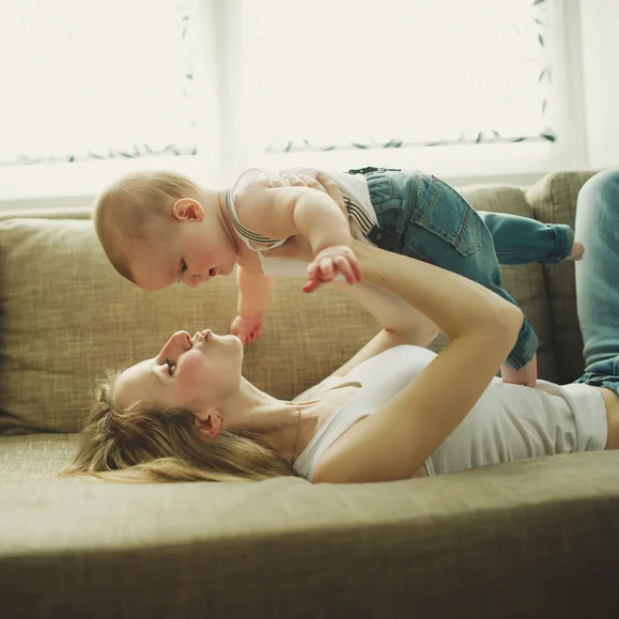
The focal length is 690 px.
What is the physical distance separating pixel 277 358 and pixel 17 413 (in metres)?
0.63

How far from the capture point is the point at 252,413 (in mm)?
1273

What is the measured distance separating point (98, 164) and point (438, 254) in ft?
5.15

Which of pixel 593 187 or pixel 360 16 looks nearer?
pixel 593 187

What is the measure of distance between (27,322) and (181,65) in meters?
1.16

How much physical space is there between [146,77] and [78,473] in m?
1.62

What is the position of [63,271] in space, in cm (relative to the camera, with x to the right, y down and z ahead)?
(-61, -10, 170)

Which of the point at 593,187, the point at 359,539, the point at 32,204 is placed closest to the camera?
the point at 359,539

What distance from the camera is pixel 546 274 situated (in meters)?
1.81

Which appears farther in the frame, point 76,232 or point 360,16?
point 360,16

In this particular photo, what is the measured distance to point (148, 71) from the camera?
2367 mm

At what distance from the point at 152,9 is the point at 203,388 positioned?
5.49ft

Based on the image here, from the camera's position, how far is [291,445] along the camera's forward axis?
1.27m

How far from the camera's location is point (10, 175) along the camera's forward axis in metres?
2.35

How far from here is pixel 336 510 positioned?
2.57 feet

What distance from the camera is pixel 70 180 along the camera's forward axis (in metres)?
2.35

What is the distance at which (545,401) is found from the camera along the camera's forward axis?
1.25m

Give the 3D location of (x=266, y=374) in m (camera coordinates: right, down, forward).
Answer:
(-0.10, 0.16, 1.63)

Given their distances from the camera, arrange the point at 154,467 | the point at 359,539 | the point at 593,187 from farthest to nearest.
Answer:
the point at 593,187 → the point at 154,467 → the point at 359,539

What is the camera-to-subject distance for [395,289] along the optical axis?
104 centimetres

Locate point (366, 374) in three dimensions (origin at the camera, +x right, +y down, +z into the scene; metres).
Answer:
(0.10, 0.12, 1.27)

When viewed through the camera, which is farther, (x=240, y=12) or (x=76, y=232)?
(x=240, y=12)

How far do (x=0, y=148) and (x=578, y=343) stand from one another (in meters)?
1.93
